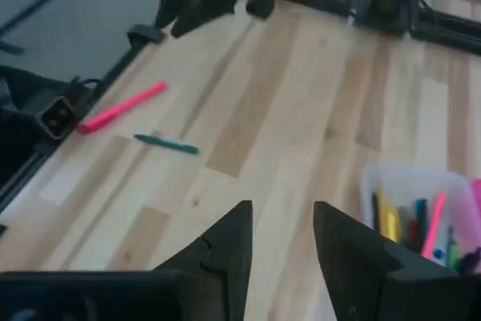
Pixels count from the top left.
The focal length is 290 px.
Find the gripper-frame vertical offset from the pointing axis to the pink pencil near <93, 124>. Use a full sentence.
The up/down move of the end effector in its own frame that lines it up with the pink pencil near <93, 124> is 3.2 centimeters down.
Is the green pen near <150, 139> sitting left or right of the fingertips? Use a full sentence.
Aligning the TCP with the green pen near <150, 139> requires a shift to the left.
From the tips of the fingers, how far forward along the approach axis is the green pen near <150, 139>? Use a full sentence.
The gripper's remaining advance to be level with the green pen near <150, 139> is 27.5 centimeters.
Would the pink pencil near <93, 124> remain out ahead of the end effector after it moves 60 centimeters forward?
No.
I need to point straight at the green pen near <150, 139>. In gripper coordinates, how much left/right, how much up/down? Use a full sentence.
The alignment correction needed for the green pen near <150, 139> in the gripper's frame is 15.2 centimeters left and 5.1 centimeters down.
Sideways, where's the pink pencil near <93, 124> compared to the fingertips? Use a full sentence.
Laterally, the pink pencil near <93, 124> lies away from the gripper tips by 22.7 centimeters left.
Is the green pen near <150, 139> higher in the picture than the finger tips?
Yes.
